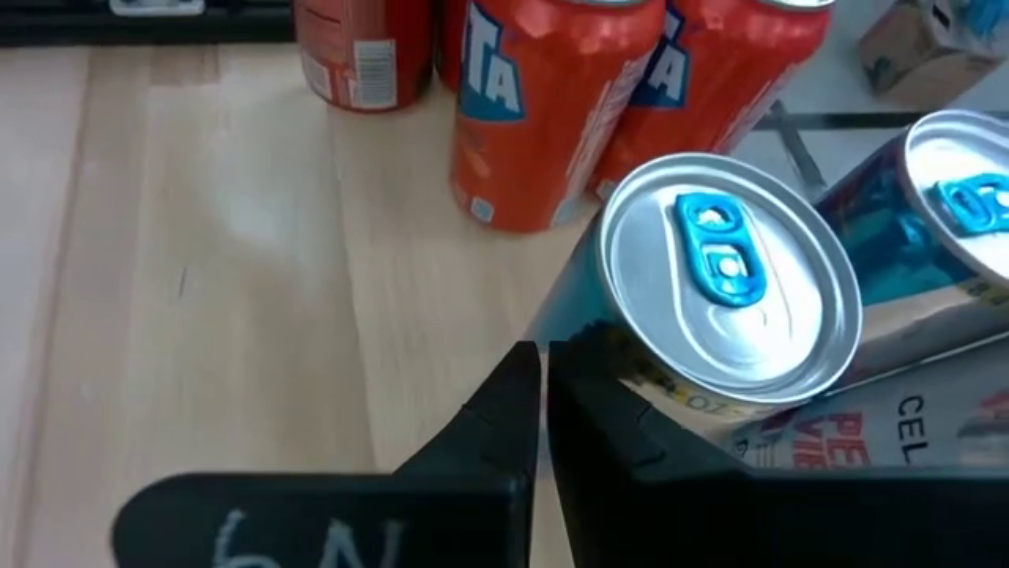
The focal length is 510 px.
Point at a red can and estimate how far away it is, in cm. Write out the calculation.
Position in the image: (366, 40)
Edges: (301, 56), (431, 56)
Size in the image = 431 - 301 = 130 px
Actual size ~ 5.9 cm
Distance from the camera = focal length * actual size / size in the image = 510 * 5.9 / 130 = 23.1 cm
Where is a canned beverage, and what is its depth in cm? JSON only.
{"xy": [916, 210], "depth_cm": 11.1}
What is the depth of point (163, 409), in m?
0.230
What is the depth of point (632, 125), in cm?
20.9
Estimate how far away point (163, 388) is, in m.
0.234
